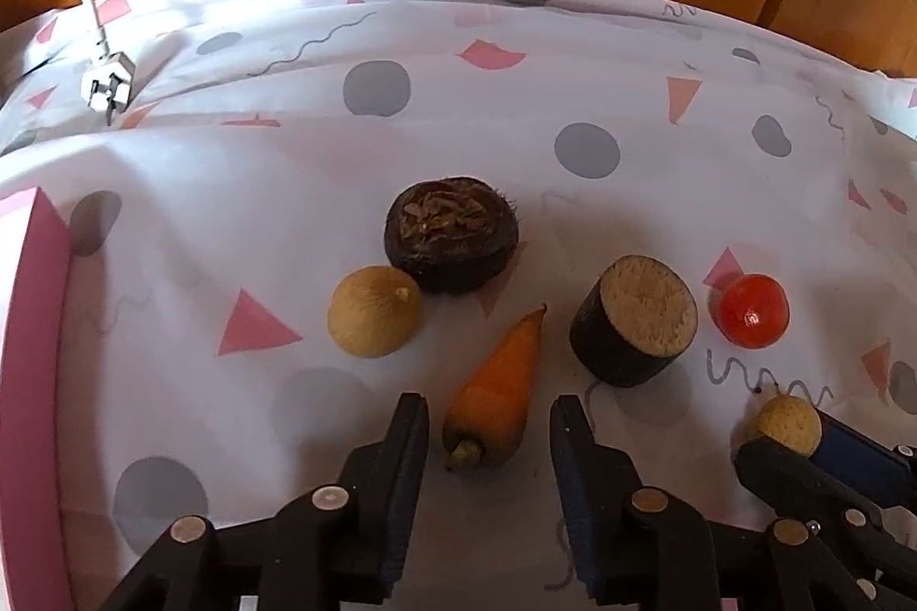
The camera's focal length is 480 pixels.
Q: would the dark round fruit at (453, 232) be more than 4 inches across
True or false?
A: False.
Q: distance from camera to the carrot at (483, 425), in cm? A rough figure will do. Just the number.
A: 11
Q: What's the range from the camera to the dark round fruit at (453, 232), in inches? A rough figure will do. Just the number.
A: 6
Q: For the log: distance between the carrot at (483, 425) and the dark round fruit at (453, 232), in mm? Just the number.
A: 61
